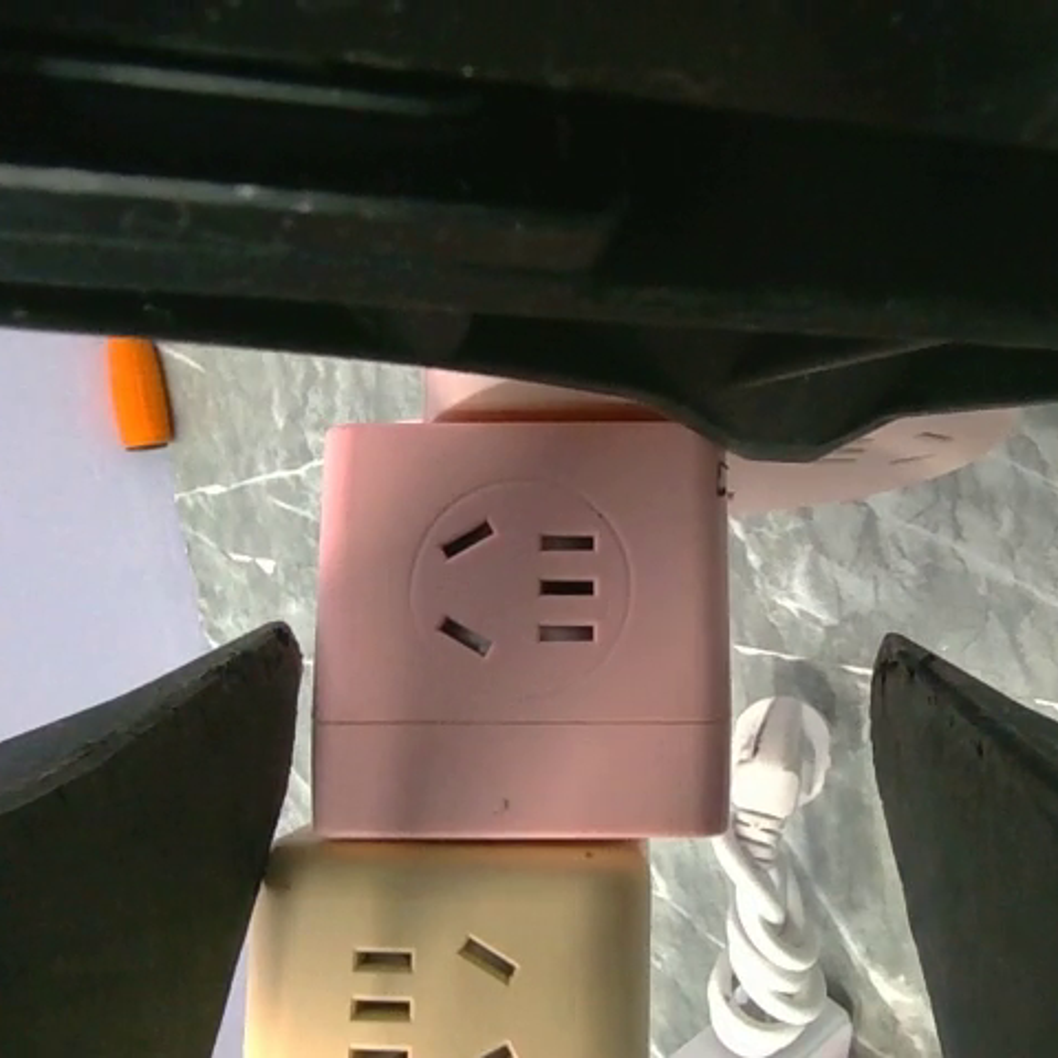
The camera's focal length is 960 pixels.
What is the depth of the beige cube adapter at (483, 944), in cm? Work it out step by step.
Physical size ≈ 5.2 cm
Endpoints: (252, 944), (646, 944)
Apparent size = 646 - 252 = 394 px
Depth = focal length * physical size / apparent size = 960 * 5.2 / 394 = 12.7 cm
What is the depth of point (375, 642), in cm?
12.8
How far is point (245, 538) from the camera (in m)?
0.517
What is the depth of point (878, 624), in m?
0.284
